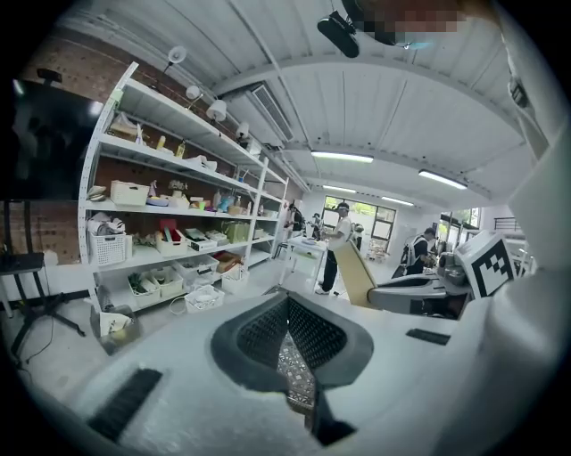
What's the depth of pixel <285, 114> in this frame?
Its depth is about 206 cm.
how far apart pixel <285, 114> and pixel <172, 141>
approx 192 cm
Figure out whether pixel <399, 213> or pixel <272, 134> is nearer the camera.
Pixel <272, 134> sits closer.
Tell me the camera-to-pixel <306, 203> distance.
It's roughly 648 cm from the lens.
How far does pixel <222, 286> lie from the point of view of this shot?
172 cm or so.
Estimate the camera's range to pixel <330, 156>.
That's 253 cm.
